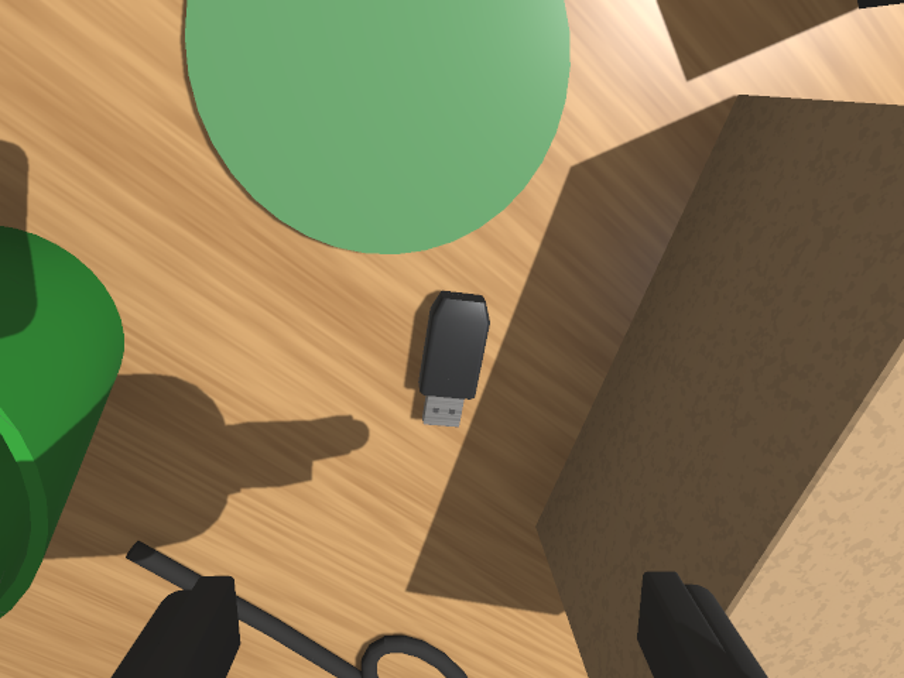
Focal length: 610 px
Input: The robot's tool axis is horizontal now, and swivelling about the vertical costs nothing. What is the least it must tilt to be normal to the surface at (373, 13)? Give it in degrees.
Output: Roughly 90 deg.
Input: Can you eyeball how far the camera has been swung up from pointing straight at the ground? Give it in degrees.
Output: Roughly 25 deg.
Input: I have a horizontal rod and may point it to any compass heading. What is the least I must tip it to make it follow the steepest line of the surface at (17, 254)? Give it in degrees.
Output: Roughly 80 deg.
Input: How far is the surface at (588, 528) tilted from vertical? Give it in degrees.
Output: Roughly 0 deg.
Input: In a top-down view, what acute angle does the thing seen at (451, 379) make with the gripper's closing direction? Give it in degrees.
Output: Roughly 81 deg.
